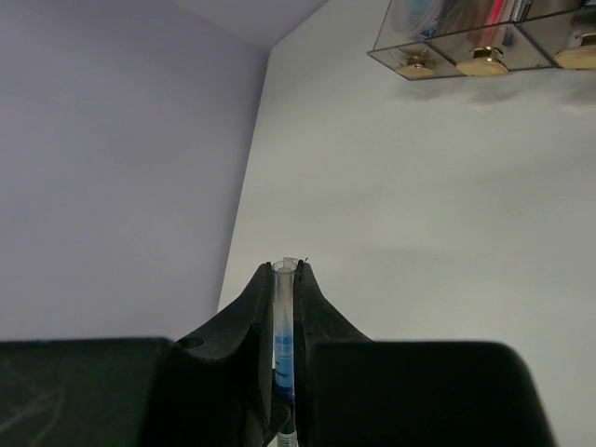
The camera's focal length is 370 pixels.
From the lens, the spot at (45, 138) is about 578 mm away.
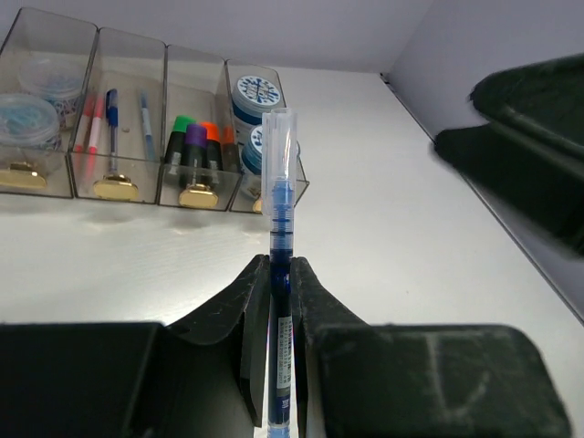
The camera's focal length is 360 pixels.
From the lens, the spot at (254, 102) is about 445 mm away.
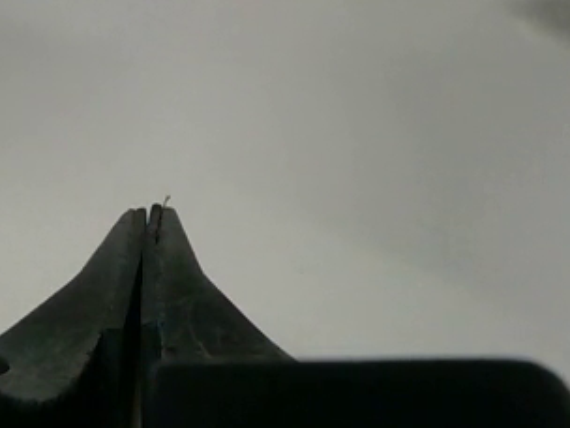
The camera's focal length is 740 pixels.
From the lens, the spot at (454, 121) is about 277 mm away.
